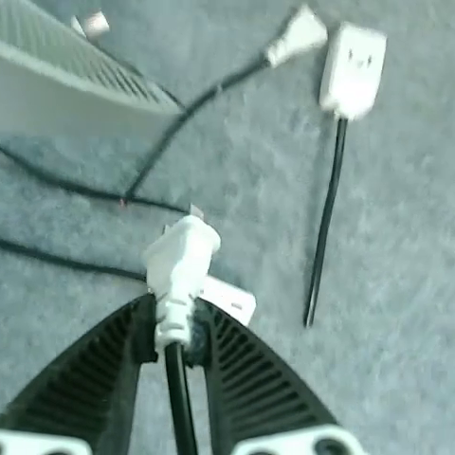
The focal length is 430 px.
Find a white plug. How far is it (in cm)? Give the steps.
Location: (357, 49)
Opposite edges: (341, 117), (363, 28)
Apparent size = √((363 - 341)² + (117 - 28)²) = 92 px
Physical size ≈ 5.5 cm
Distance from the camera = focal length · physical size / apparent size = 430 · 5.5 / 92 = 25.7 cm
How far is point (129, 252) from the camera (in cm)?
24.4
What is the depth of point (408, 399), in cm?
24.6
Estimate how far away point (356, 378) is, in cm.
24.5
